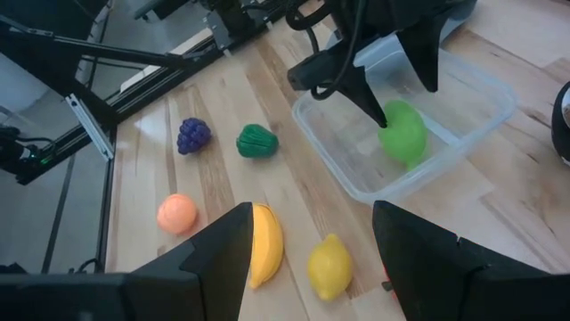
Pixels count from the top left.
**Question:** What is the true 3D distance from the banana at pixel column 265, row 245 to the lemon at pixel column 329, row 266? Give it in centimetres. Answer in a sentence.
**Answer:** distance from the banana at pixel column 265, row 245 to the lemon at pixel column 329, row 266 is roughly 7.8 centimetres

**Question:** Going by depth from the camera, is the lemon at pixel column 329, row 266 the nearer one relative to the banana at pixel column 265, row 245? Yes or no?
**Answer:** yes

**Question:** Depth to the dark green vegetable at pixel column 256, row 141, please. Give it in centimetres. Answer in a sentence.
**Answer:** Along the camera's viewing axis, the dark green vegetable at pixel column 256, row 141 is 39.7 centimetres out.

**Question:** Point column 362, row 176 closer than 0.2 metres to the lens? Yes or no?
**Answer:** no

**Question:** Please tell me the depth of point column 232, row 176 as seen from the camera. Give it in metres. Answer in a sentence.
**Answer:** The estimated depth of point column 232, row 176 from the camera is 0.427 metres.

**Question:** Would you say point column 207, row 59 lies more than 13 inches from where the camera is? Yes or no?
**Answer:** yes

